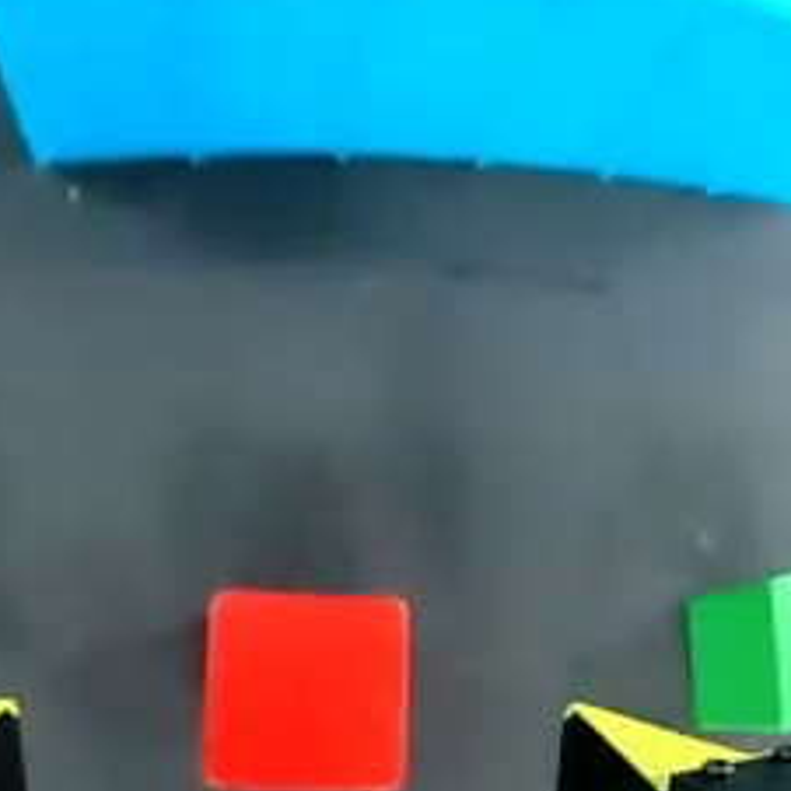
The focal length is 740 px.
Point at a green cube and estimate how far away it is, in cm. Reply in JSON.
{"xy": [785, 652], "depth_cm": 10.9}
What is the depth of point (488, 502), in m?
0.143
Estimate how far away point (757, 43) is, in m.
0.116
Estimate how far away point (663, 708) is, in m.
0.133
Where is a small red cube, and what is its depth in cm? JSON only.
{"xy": [302, 670], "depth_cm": 10.4}
